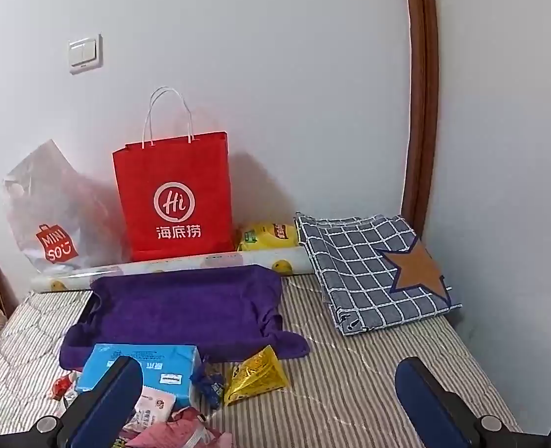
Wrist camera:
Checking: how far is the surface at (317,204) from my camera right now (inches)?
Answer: About 30in.
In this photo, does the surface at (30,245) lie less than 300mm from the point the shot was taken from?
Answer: No.
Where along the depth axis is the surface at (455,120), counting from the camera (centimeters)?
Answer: About 58cm.
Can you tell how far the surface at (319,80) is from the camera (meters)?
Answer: About 0.65m.
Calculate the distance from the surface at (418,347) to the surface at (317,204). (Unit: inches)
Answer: About 17in.
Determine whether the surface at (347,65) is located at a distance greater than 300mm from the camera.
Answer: Yes.
